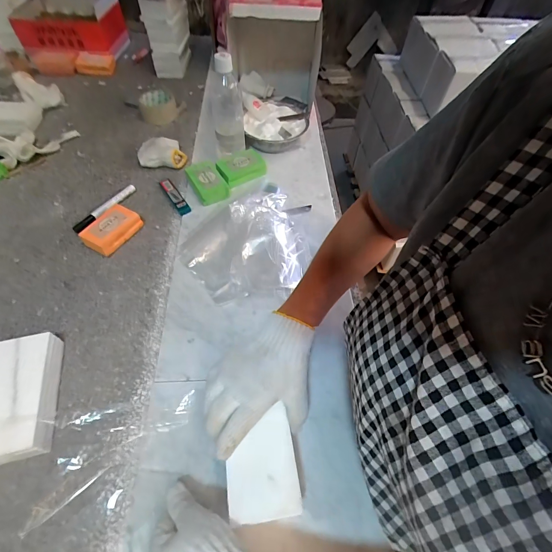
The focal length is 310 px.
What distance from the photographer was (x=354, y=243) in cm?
40.1

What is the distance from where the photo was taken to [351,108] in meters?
2.566

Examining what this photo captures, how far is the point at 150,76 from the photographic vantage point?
0.968 m

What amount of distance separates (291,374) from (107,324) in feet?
1.048

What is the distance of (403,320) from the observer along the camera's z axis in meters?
0.219

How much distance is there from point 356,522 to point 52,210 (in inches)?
29.10

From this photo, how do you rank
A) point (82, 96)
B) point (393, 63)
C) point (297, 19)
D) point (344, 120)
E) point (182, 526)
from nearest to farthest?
point (182, 526) → point (297, 19) → point (82, 96) → point (393, 63) → point (344, 120)

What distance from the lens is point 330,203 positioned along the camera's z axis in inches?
25.88

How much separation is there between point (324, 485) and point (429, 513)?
23.7 centimetres

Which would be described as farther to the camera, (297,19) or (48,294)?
(297,19)

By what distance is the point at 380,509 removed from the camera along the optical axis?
256 mm

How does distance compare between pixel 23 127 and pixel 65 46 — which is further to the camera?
pixel 65 46

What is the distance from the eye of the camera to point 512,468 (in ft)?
0.499

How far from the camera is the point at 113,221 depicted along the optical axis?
579 millimetres

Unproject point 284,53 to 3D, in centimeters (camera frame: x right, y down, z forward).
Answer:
(2.0, -54.4, 76.5)

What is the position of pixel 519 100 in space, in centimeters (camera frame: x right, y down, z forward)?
(13.9, -10.0, 17.9)

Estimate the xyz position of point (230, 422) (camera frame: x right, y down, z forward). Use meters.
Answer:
(-0.048, 0.155, 0.332)

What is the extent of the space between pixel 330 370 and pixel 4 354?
0.454 meters

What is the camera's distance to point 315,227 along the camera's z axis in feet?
1.940

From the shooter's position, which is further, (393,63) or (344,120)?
(344,120)

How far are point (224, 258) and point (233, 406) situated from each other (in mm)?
274

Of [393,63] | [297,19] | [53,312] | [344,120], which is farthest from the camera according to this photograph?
[344,120]

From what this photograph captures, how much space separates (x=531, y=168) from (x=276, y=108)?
697mm
